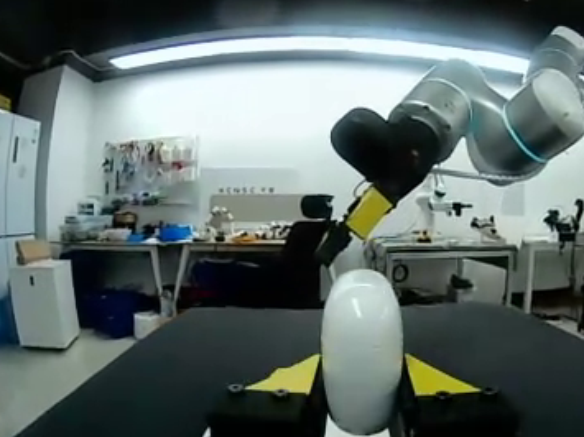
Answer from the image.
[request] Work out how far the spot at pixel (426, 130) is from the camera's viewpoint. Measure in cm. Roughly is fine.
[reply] 37
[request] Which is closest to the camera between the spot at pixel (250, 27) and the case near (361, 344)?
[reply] case near (361, 344)
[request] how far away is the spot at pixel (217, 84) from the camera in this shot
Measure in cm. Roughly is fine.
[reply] 330
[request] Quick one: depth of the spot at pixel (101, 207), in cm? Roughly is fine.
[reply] 331
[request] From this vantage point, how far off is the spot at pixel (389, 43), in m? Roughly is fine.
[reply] 2.65
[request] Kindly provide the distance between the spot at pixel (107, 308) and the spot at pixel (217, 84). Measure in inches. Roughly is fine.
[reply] 91
